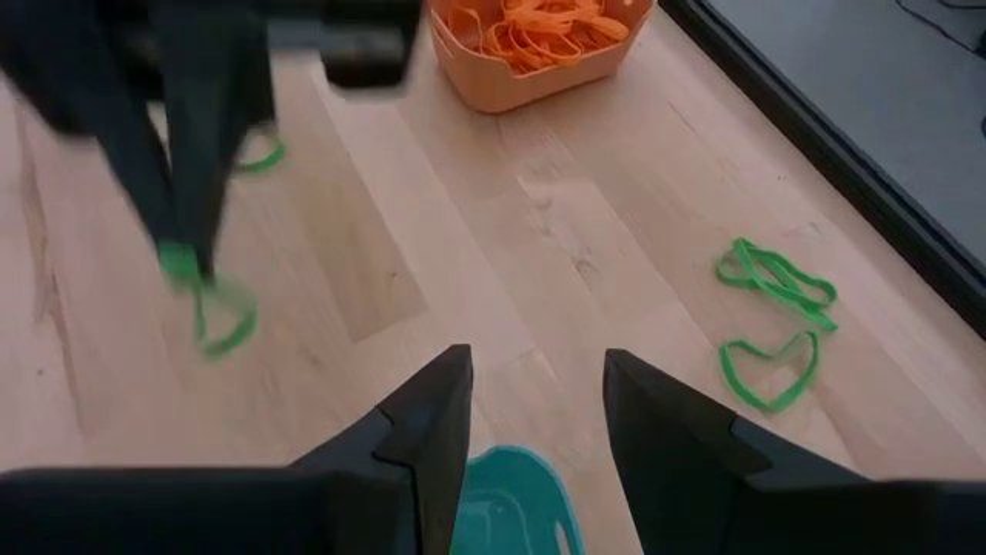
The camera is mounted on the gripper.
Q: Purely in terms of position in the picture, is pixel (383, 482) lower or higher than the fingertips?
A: lower
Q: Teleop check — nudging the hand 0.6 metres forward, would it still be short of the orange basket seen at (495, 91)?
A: no
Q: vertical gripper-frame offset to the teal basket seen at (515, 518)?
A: down by 0.132 metres
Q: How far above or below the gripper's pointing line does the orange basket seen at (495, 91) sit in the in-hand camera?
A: up by 0.056 metres
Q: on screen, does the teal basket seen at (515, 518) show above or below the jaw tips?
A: below
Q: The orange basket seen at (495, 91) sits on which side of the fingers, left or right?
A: left
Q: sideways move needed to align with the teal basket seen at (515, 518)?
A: left by 0.002 metres
